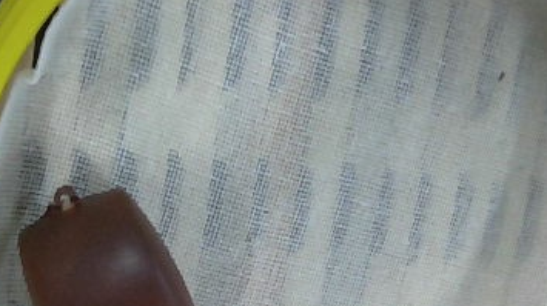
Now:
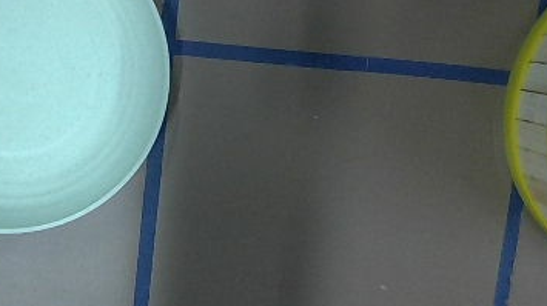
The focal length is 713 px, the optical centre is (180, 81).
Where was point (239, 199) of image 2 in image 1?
out of view
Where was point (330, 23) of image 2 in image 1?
out of view
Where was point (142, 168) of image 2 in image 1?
out of view
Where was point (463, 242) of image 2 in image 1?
out of view
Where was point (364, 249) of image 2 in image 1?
out of view
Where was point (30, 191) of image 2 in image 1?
out of view
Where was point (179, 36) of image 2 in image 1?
out of view
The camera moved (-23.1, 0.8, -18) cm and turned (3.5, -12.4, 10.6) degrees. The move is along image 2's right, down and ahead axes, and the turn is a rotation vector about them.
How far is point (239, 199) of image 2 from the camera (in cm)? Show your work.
Match in image 1: out of view, so can't triangulate
Depth ~ 47.3 cm
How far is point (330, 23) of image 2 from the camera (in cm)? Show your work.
Match in image 1: out of view, so can't triangulate
Depth ~ 46.2 cm
